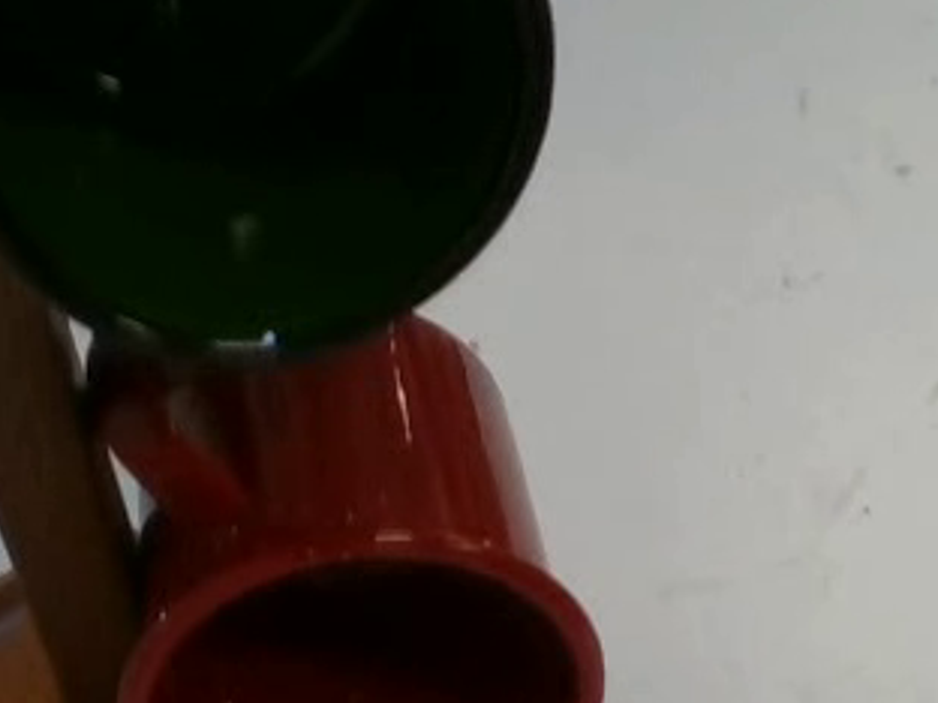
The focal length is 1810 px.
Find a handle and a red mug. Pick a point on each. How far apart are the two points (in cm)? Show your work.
Handle: pixel (154, 419), depth: about 34.3 cm
Red mug: pixel (368, 674), depth: about 43.6 cm
Offset across the image: about 6.4 cm
Depth offset = 43.6 - 34.3 = 9.3 cm
Straight-line distance = sqrt(offset across the image^2 + depth offset^2) = sqrt(6.4^2 + 9.3^2) = 11.3 cm
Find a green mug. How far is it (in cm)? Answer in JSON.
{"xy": [242, 124], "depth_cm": 33.8}
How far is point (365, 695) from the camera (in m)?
0.431
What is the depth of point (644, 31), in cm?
65.7
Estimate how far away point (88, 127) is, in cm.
31.8
